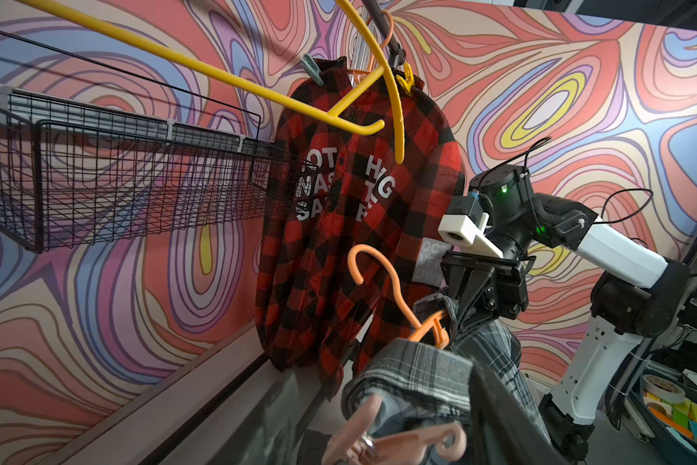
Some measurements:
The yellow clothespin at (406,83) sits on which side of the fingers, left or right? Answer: The answer is right.
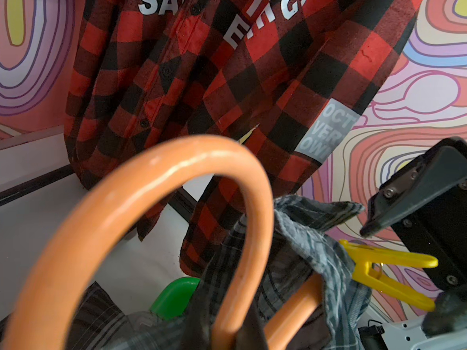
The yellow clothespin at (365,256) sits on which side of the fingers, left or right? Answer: The answer is right.
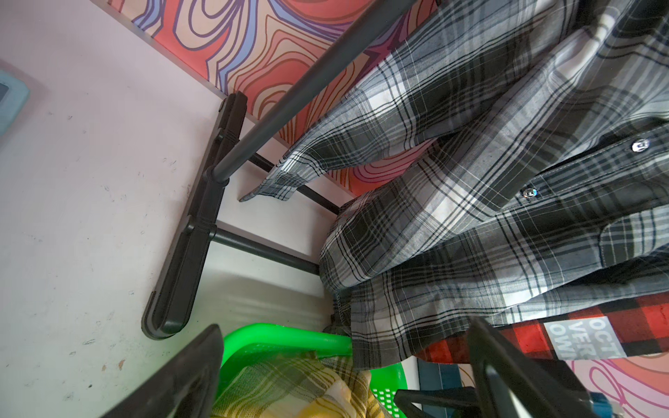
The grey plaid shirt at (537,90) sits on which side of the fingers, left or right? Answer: The answer is right.
